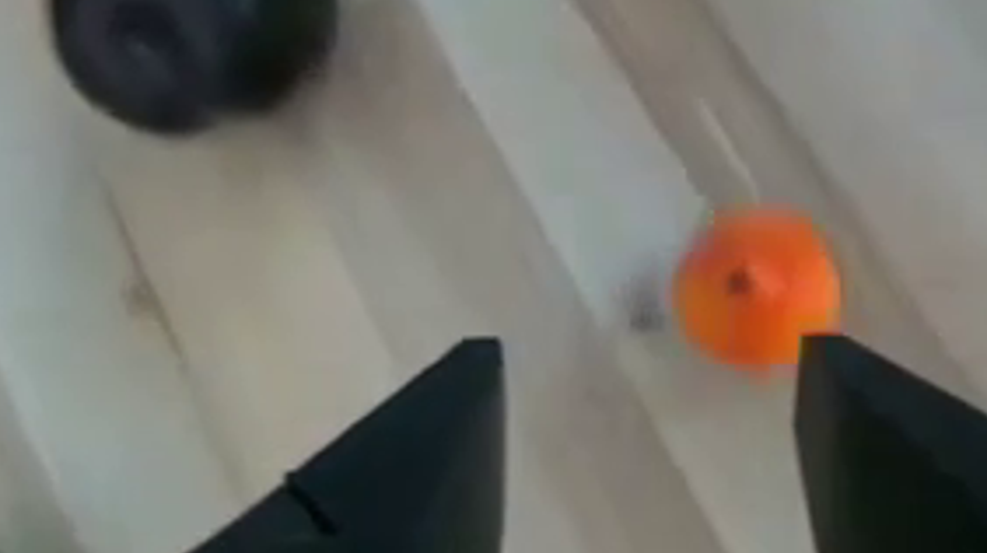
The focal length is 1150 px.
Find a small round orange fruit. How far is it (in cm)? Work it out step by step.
Pixel: (757, 278)
Endpoints: (673, 290), (838, 290)
Span in pixels = 838 - 673 = 165 px
Real span ~ 3.1 cm
Distance = focal length * real span / span in pixels = 1150 * 3.1 / 165 = 21.6 cm
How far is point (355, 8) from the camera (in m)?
0.262
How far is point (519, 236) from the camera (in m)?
0.248
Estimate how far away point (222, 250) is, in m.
0.265
